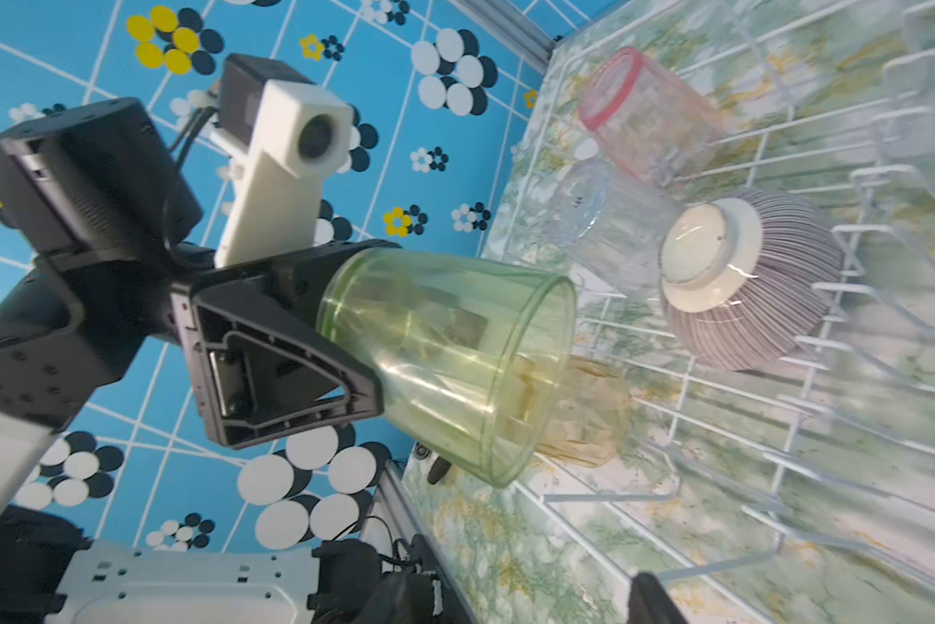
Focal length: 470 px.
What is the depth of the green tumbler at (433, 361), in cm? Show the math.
Physical size ≈ 6.7 cm
Edge pixels: (410, 434), (468, 258)
Size in pixels = √((468 − 410)² + (434 − 258)²) = 185 px
Distance from the camera = focal length × physical size ÷ size in pixels = 470 × 6.7 ÷ 185 = 17.0 cm
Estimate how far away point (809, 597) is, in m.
0.253
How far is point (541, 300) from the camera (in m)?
0.167
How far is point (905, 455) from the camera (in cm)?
23.8
